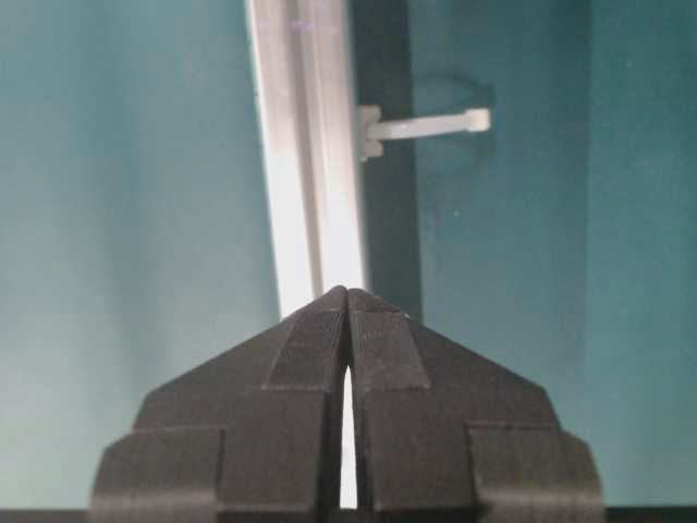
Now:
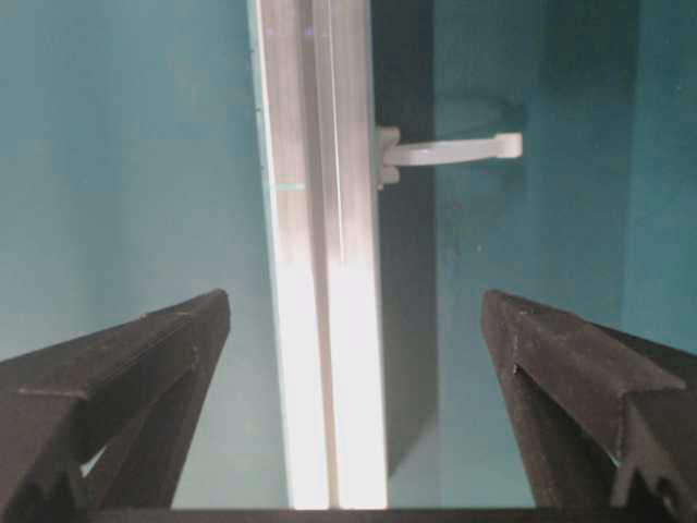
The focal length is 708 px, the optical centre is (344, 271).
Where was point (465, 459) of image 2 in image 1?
hidden
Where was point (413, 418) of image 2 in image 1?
hidden
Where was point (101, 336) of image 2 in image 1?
on the gripper
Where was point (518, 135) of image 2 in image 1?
[487, 111]
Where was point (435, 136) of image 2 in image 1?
[413, 112]
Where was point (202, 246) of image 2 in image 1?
[210, 216]
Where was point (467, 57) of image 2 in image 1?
[440, 42]
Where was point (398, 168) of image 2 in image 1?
[380, 141]
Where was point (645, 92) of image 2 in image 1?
[599, 70]
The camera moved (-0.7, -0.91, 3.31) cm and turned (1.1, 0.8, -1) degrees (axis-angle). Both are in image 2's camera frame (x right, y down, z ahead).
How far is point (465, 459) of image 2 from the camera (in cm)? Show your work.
Match in image 1: hidden, so can't triangulate
Depth ~ 28.1 cm
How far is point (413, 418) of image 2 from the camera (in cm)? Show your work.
Match in image 1: hidden, so can't triangulate
Depth ~ 27.7 cm
